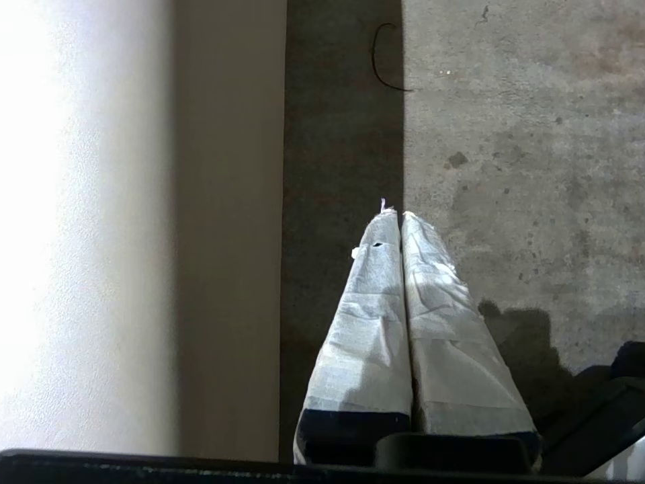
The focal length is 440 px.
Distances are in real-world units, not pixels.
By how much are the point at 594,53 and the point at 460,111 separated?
0.189 m

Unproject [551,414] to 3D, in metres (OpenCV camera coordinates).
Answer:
(0.306, 0.231, 0.552)

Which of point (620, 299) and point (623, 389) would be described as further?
point (620, 299)

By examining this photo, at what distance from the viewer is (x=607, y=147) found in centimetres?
54.1

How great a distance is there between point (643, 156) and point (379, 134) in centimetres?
34.6

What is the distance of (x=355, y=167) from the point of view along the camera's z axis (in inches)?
23.03

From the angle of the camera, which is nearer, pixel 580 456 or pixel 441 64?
pixel 580 456

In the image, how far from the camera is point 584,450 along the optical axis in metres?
0.331

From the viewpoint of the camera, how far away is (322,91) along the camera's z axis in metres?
0.590

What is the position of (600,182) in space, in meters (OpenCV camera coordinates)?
(0.366, -0.078, 0.542)

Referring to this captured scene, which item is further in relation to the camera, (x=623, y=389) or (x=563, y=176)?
(x=563, y=176)

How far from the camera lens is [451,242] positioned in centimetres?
57.0

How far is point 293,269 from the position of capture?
597mm

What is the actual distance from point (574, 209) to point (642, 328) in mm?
181

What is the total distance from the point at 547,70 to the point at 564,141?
9.6 cm

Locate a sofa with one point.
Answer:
[222,202]

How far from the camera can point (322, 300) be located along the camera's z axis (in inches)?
23.29

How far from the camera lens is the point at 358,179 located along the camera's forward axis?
584 mm
